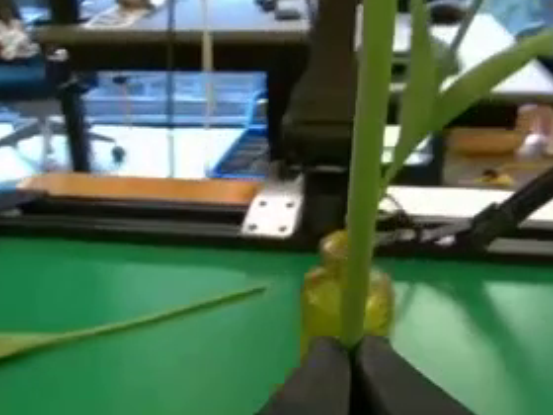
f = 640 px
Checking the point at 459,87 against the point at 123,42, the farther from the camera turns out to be the point at 123,42.
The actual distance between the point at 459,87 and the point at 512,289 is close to 31 cm.
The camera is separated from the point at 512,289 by 60 cm.
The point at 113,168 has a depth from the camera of 272 cm.
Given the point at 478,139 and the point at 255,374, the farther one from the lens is the point at 478,139.
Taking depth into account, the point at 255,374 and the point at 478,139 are 66 cm apart.
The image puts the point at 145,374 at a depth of 49 cm.
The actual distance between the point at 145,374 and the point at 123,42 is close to 69 cm.
